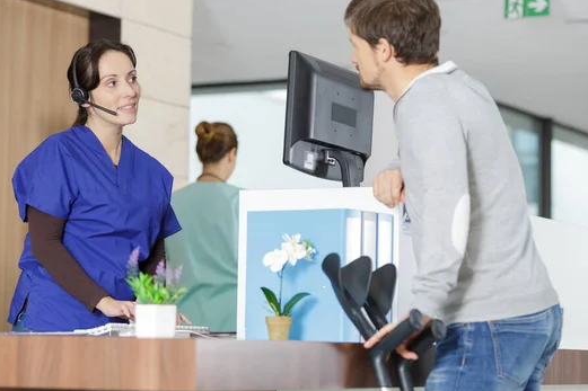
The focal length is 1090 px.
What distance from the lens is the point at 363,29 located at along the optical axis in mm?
1765

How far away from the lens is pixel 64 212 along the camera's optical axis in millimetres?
2367

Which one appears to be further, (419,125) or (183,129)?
(183,129)

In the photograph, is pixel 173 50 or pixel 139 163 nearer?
pixel 139 163

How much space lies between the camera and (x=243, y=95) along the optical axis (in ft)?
29.1

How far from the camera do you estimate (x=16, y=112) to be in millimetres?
4723

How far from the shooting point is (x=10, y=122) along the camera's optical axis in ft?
15.4

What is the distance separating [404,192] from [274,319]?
391 mm

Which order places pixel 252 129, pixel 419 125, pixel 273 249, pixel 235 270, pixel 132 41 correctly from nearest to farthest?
pixel 419 125 < pixel 273 249 < pixel 235 270 < pixel 132 41 < pixel 252 129

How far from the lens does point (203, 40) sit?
723 cm

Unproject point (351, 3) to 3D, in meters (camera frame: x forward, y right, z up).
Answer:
(1.81, 0.10, 0.32)

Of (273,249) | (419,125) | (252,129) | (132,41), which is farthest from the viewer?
(252,129)

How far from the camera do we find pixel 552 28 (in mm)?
6871

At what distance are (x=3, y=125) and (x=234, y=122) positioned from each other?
14.3ft

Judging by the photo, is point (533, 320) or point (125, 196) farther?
point (125, 196)

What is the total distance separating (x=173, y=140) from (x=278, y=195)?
338cm

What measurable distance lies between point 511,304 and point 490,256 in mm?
80

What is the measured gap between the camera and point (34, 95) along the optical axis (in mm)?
4840

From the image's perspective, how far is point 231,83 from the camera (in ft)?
29.0

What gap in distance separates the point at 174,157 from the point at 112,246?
3134 millimetres

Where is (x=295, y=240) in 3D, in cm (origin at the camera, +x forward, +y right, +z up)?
(213, 0, -9)

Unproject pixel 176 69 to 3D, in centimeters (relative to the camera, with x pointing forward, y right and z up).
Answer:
(566, -61, 66)

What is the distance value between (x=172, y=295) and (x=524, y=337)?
565 mm
